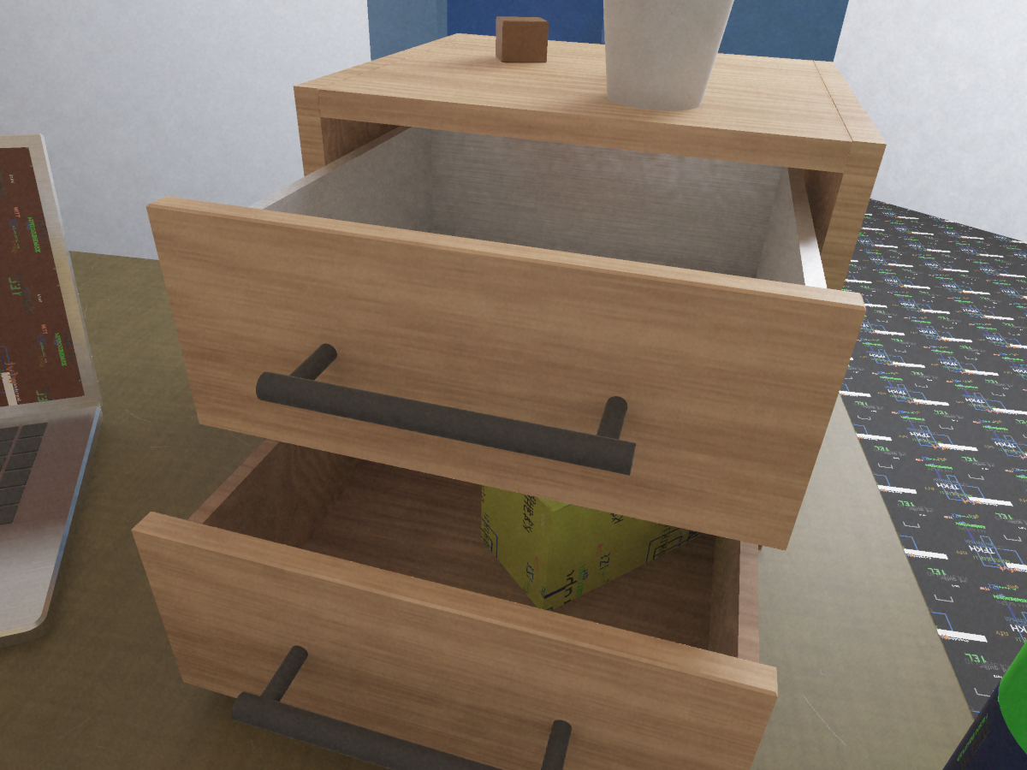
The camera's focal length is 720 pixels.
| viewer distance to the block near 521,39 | 48 cm |
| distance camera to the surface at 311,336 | 29 cm |
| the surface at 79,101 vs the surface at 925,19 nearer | The surface at 79,101 |
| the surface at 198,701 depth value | 36 cm |
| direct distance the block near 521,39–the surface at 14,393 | 45 cm |
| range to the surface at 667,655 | 26 cm |
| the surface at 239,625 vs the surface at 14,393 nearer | The surface at 239,625 |
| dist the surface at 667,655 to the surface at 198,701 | 25 cm |
